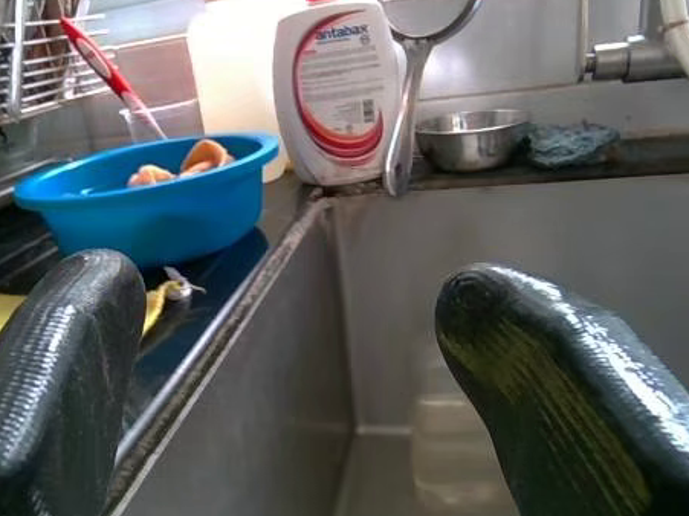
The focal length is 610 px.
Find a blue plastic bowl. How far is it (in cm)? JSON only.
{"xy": [148, 191], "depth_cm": 31.2}
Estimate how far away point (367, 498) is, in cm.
47.3
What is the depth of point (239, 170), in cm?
33.3
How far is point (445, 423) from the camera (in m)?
0.428
